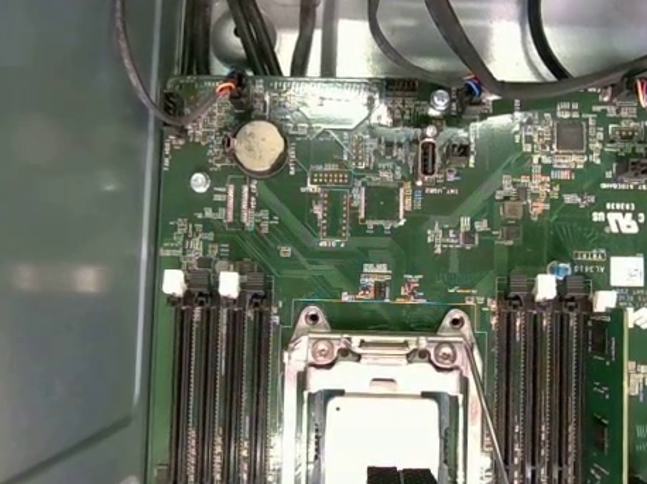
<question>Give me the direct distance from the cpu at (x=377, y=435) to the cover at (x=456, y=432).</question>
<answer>approx 3.1 centimetres</answer>
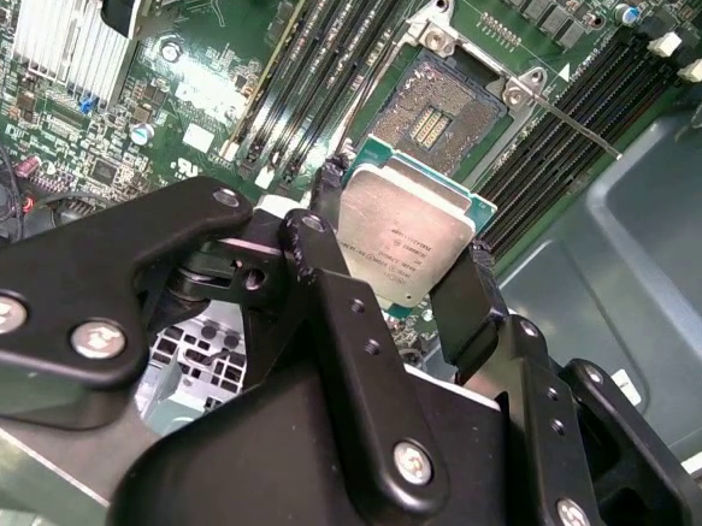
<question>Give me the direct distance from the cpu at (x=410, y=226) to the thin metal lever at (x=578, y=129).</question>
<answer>approx 14.0 centimetres</answer>
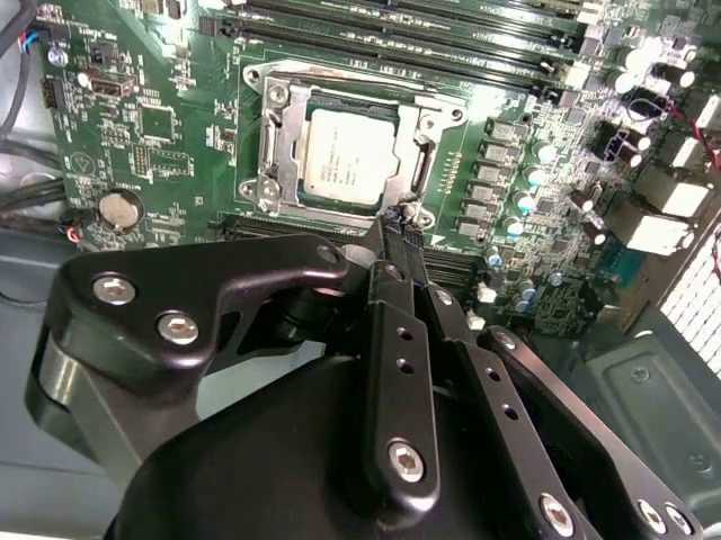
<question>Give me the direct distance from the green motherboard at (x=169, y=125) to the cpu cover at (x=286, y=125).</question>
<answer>approx 5.9 centimetres</answer>
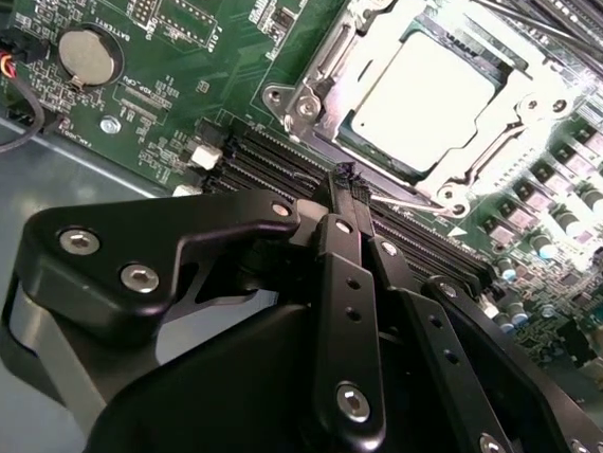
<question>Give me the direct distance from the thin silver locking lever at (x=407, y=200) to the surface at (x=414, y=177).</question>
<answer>approx 1.3 centimetres</answer>
